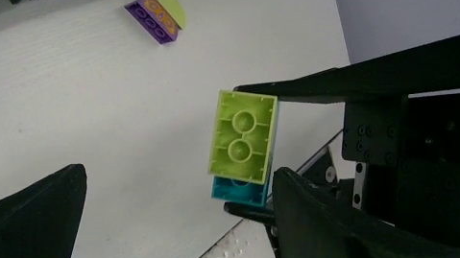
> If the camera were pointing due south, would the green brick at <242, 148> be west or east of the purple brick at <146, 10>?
West.
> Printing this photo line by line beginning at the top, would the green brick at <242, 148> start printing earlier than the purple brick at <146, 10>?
No.
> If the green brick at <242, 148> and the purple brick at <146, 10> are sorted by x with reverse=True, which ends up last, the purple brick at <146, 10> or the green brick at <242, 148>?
The purple brick.
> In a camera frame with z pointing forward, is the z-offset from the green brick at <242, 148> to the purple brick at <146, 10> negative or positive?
Positive.
